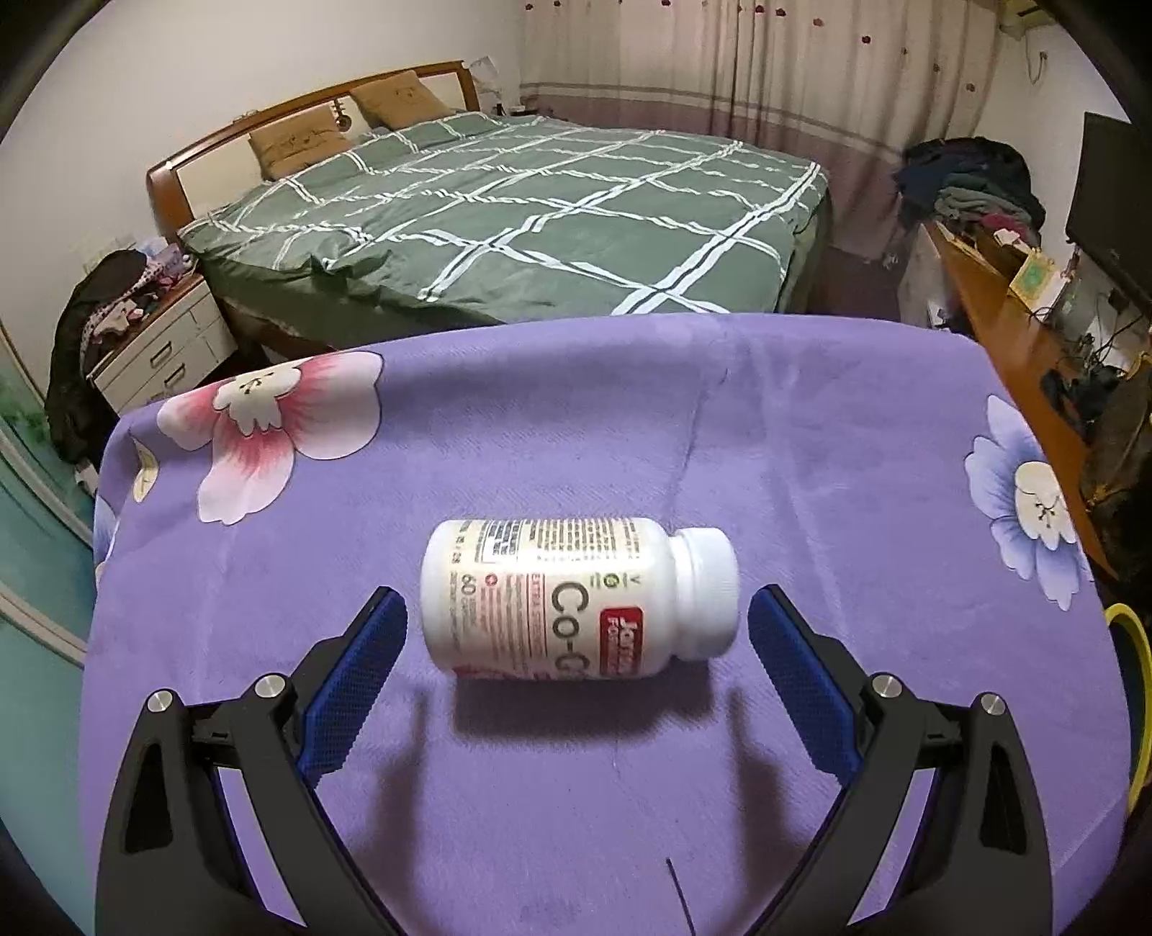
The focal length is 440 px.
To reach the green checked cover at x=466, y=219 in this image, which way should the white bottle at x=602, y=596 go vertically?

Up

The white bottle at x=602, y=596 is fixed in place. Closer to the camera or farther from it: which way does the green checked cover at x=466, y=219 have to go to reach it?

Closer

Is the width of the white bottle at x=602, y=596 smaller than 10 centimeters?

Yes

